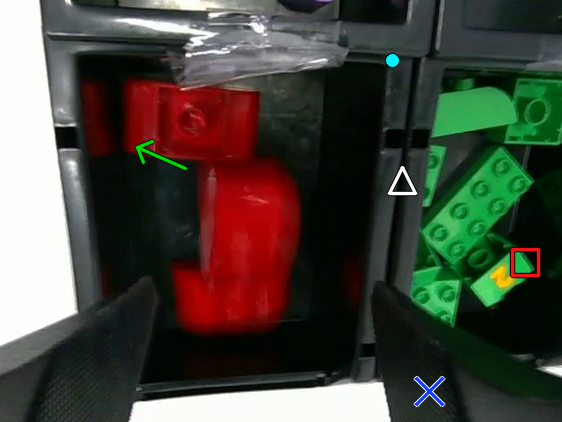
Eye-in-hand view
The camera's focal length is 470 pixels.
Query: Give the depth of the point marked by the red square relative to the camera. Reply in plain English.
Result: Around 24.9 cm.
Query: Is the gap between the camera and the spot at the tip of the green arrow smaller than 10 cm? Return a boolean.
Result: False
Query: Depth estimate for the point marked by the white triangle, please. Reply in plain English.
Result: About 17.6 cm from the camera.
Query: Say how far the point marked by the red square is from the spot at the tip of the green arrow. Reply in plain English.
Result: 20.4 cm
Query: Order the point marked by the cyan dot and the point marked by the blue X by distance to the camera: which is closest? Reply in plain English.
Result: The point marked by the blue X, by the look of it.
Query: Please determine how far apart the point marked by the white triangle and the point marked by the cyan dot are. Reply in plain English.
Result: Straight line: 4.3 cm.
